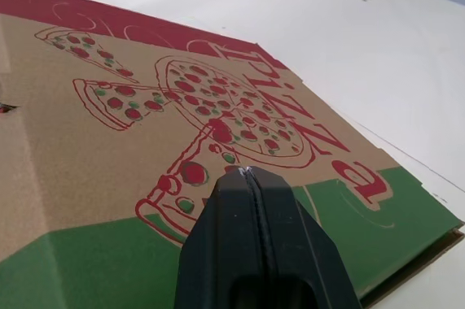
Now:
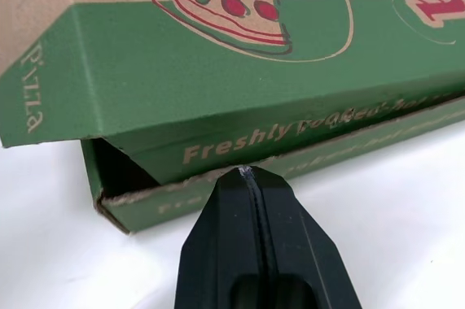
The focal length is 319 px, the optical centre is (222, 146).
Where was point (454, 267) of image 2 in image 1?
out of view
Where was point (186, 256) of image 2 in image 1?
on the gripper
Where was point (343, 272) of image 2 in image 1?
on the gripper
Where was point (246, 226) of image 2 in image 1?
on the gripper
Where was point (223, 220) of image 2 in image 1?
on the gripper
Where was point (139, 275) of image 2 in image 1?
out of view
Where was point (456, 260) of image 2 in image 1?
out of view
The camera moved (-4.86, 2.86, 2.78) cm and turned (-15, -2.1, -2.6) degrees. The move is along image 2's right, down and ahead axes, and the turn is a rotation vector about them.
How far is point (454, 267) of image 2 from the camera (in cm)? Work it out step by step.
Match in image 1: out of view, so can't triangulate
Estimated depth ≈ 15.4 cm
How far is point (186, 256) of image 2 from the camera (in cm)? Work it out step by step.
Match in image 1: it moves with the camera, so can't triangulate
Estimated depth ≈ 6.7 cm
